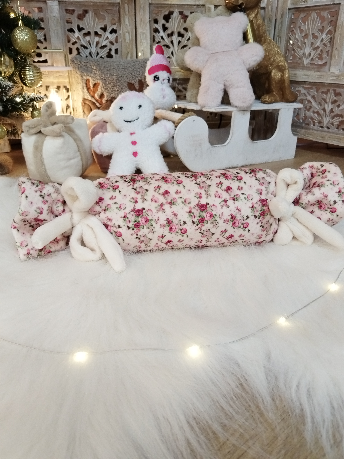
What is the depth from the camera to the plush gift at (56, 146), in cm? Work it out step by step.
Edge pixels: (50, 100), (50, 182)
True size parallel to the image plane: about 20.3 cm
Size in pixels = 182 - 100 = 82 px
Focal length: about 340 px
Distance = focal length * true size / size in pixels = 340 * 20.3 / 82 = 84.2 cm
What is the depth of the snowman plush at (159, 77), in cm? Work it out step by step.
Edge pixels: (156, 44), (168, 109)
True size parallel to the image plane: about 19.0 cm
Size in pixels = sqrt((168 - 156)^2 + (109 - 44)^2) = 66 px
Distance = focal length * true size / size in pixels = 340 * 19.0 / 66 = 97.9 cm
